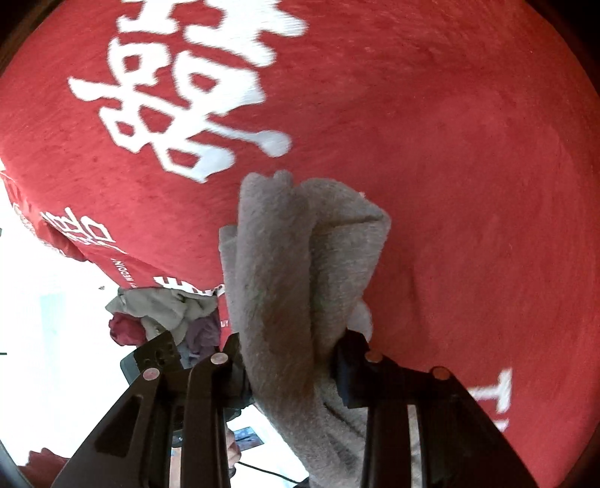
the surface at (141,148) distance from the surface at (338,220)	168 mm
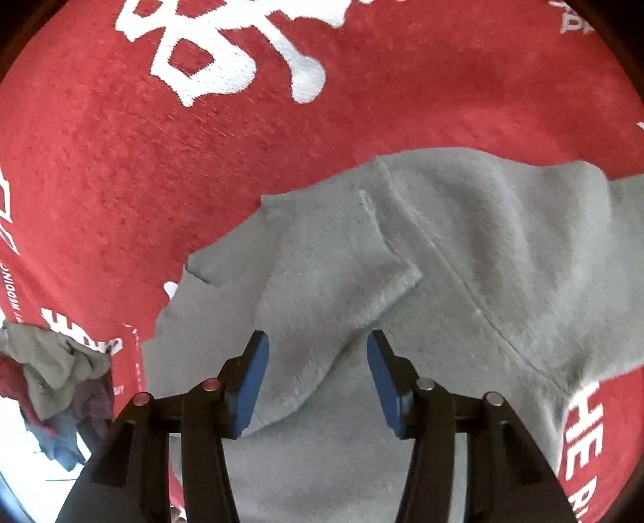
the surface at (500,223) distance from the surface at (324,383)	148 mm
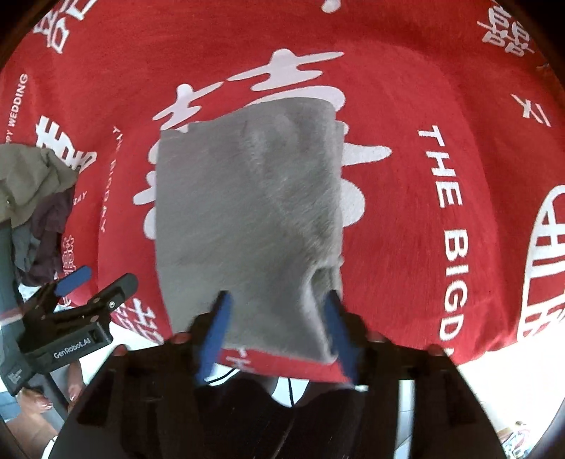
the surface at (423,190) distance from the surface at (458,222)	59 mm
